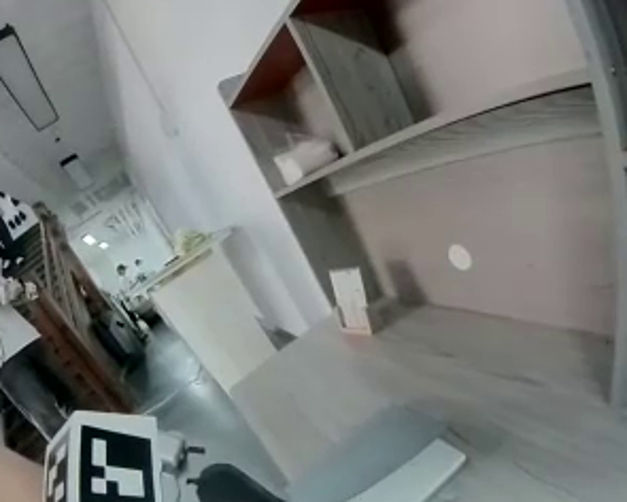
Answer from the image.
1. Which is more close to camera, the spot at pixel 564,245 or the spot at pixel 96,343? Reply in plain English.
I'd say the spot at pixel 564,245.
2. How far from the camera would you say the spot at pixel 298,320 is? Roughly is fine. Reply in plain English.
Depth: 5 ft.
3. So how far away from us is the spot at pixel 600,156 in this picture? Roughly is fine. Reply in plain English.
I'd estimate 1 ft.
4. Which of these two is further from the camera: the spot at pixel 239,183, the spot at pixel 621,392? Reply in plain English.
The spot at pixel 239,183, I'd say.
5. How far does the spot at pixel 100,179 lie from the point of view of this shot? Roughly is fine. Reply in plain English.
14 ft from the camera.
